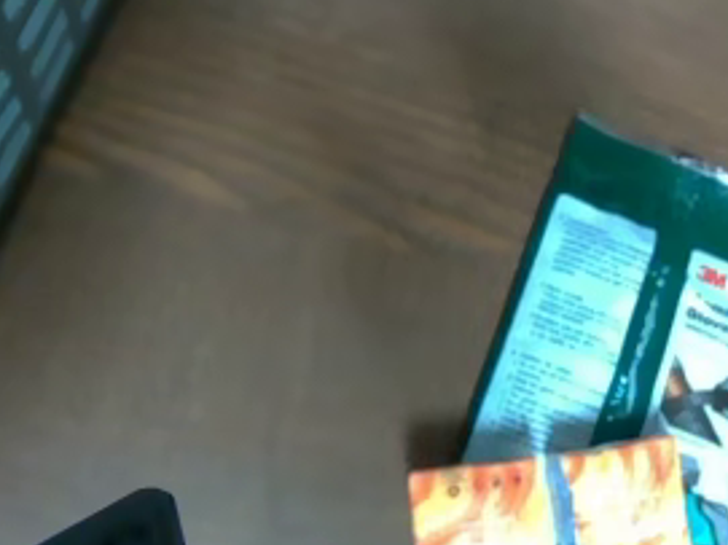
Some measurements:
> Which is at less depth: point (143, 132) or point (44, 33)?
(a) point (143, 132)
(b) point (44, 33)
b
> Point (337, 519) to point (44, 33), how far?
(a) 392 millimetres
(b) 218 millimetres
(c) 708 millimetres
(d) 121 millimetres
b
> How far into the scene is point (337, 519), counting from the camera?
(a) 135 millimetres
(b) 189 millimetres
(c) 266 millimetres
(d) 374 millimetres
d
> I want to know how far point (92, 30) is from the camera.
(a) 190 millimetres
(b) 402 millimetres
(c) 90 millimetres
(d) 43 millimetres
b
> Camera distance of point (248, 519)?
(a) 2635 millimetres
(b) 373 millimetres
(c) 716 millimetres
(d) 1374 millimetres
b
